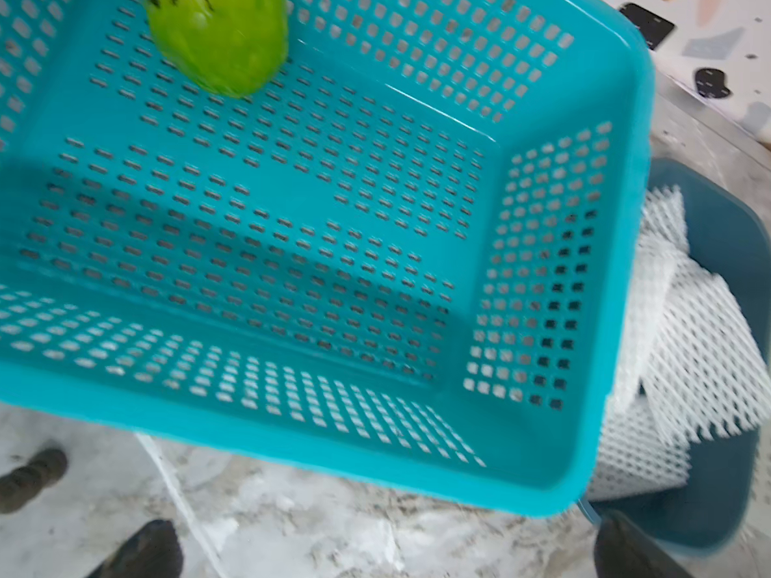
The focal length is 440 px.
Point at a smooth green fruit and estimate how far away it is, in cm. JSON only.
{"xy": [216, 10], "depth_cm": 21.1}
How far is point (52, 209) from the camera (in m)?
0.24
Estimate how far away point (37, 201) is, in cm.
23.8
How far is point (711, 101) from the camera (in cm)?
44.4
